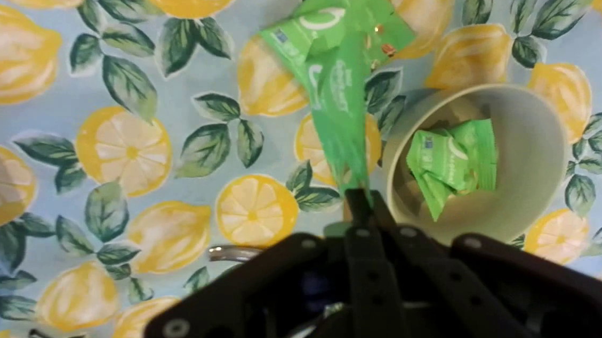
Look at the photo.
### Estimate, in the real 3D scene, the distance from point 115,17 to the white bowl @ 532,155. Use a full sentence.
The vector from point 115,17 to the white bowl @ 532,155 has a length of 339 mm.

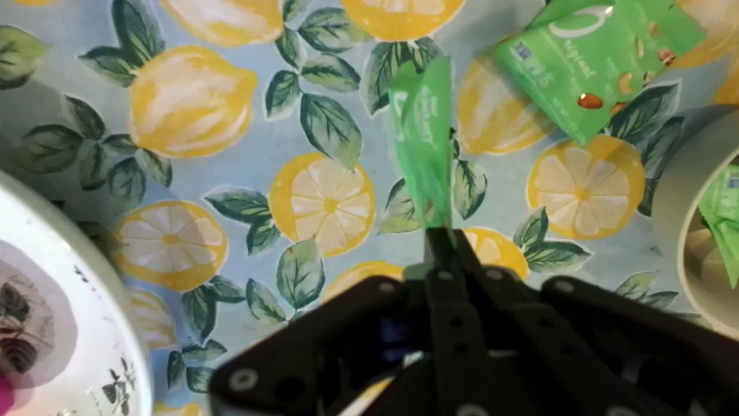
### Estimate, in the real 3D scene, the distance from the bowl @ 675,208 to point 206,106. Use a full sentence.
The vector from the bowl @ 675,208 to point 206,106 has a length of 287 mm.

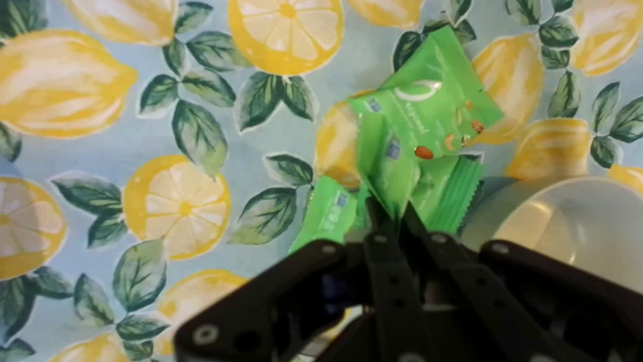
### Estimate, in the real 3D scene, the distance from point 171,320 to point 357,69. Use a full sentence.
The vector from point 171,320 to point 357,69 has a length of 238 mm.

